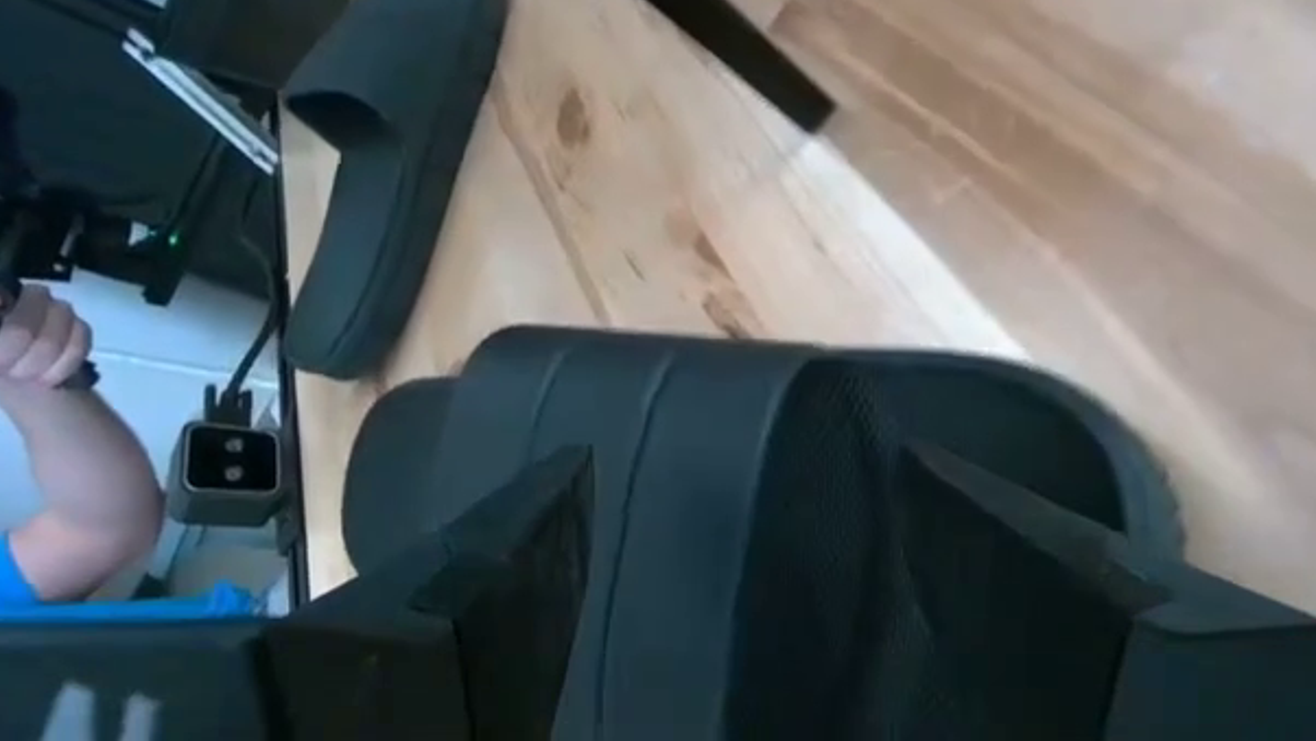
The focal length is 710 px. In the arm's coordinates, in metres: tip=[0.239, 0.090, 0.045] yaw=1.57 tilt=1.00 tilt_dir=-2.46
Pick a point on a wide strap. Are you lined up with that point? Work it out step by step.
Wide strap: pixel (726, 499)
Where the gripper would land if lowered vertically: (840, 488)
Offset right in the picture ≈ -0.012 m
Offset up in the picture ≈ -0.003 m
Picture right, in the arm's axes = (cos(yaw), sin(yaw)) = (cos(1.57), sin(1.57)) = (0.001, 1.000)
Picture up, in the arm's axes = (-sin(yaw), cos(yaw)) = (-1.000, 0.001)
Move = offset right × picture right + offset up × picture up = -0.012 × (0.001, 1.000) + (-0.003) × (-1.000, 0.001) = (0.003, -0.012) m
Goal = tip + move = (0.239, 0.090) + (0.003, -0.012) = (0.242, 0.078) m
Distance to move = √(0.003² + (-0.012)²) = 0.012 m
Lined up (within 0.02 m)? 0.012 < 0.02, so yes
